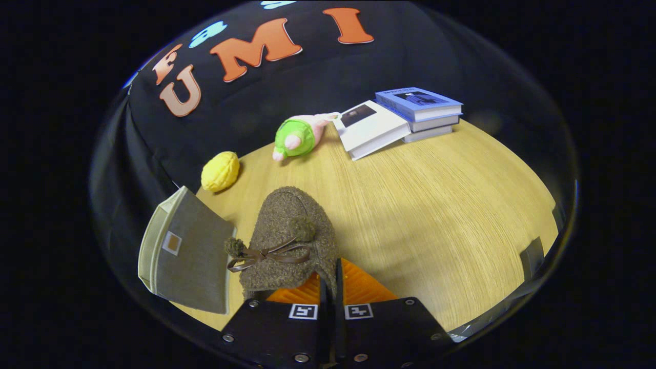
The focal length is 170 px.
what depth is the yellow lemon-looking toy at (220, 171) at

Approx. 46 centimeters.

what depth is the wooden tabletop at (435, 205) at

Approx. 25 centimeters.

what depth is pixel (294, 176) at

Approx. 43 centimeters.

what depth is pixel (366, 216) at

Approx. 28 centimeters.

what depth is the plush toy at (299, 136) at

Approx. 39 centimeters.

what depth is pixel (378, 209) at

Approx. 28 centimeters.

Which one is closer to the lens, pixel (459, 232) or pixel (268, 175), in this image?

Pixel (459, 232).

Less than 40 centimeters from the camera: is that where pixel (389, 212) is?

Yes.

